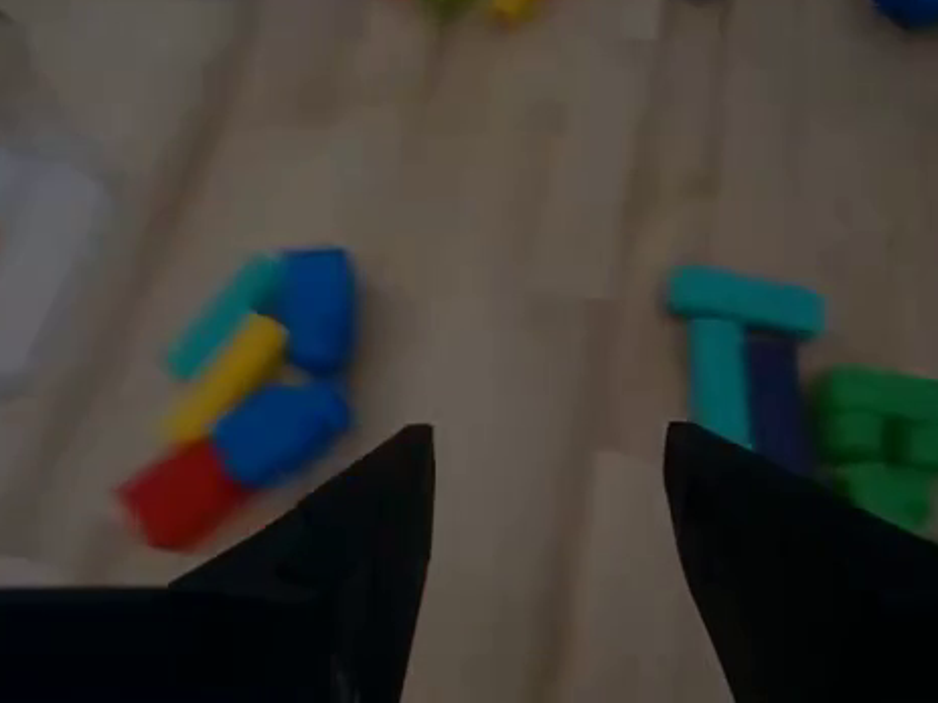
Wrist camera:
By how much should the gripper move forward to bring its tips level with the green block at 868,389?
0.169 meters
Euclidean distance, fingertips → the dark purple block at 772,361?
0.240 meters
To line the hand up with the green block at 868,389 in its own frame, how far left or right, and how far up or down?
right: 0.153 meters and down: 0.062 meters
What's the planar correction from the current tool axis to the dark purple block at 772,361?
right: 0.122 meters and down: 0.060 meters
